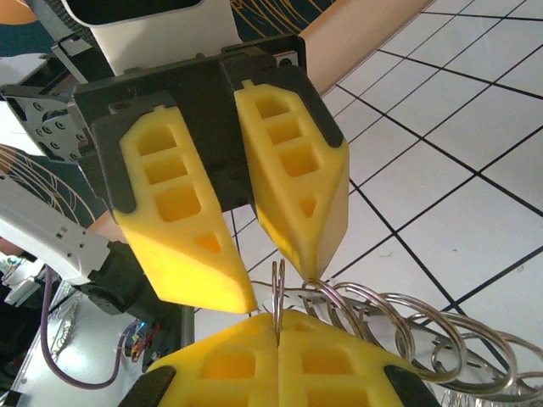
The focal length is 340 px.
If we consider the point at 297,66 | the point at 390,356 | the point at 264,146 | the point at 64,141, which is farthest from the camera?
the point at 64,141

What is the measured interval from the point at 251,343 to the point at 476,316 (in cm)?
25.1

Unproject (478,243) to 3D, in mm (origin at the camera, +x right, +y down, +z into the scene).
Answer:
(181, 32, 291)

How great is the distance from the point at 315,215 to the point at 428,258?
0.882 feet

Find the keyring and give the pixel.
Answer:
(399, 318)

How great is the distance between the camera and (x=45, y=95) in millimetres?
211

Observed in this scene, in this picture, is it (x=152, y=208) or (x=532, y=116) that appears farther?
(x=532, y=116)

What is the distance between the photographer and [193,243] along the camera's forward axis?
0.081 metres

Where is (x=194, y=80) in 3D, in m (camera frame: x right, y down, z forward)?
(-0.028, -0.046, 0.122)

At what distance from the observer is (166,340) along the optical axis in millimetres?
482

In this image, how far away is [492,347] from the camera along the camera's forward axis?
0.783 ft

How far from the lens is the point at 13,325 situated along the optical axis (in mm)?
1523

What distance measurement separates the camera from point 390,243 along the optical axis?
35.0 cm

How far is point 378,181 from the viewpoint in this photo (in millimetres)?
420

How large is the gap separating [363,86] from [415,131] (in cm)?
19.9

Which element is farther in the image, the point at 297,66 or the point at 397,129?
the point at 397,129

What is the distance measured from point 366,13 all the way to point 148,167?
0.719 meters

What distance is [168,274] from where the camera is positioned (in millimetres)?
88
